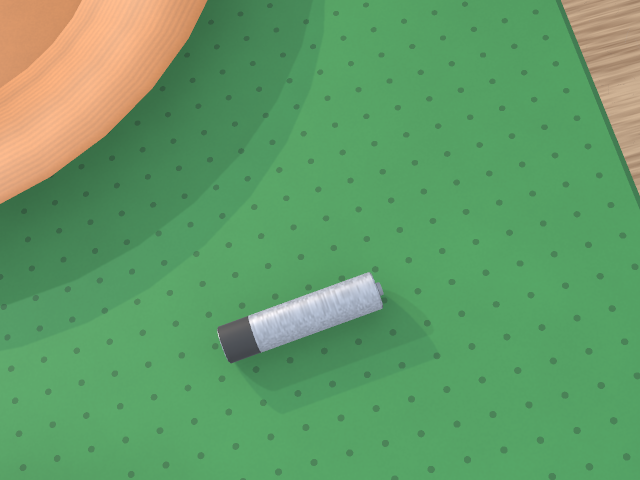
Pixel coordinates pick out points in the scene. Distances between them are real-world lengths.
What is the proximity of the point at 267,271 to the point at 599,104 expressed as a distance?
10.7cm

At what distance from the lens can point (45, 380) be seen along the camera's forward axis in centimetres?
31.2

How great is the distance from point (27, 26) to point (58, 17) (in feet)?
0.034

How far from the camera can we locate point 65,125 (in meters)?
0.327

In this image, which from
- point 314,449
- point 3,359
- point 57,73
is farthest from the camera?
point 57,73

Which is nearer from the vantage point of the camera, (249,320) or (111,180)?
(249,320)

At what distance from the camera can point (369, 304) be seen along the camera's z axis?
299mm

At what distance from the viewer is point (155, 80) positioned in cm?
32.5

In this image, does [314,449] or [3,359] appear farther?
[3,359]

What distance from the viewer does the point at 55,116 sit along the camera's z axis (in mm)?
331

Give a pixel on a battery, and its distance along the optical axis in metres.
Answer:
(300,317), 0.298 metres

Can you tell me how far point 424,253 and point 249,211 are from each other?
5.2 centimetres

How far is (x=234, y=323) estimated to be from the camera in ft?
0.986

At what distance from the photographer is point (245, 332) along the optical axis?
298 millimetres

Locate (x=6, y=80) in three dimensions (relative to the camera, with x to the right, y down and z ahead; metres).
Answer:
(-0.097, -0.050, 0.350)

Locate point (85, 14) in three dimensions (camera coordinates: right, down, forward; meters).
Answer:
(-0.074, -0.071, 0.354)

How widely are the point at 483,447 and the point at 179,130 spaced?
13.0 cm

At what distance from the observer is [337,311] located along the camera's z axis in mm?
298
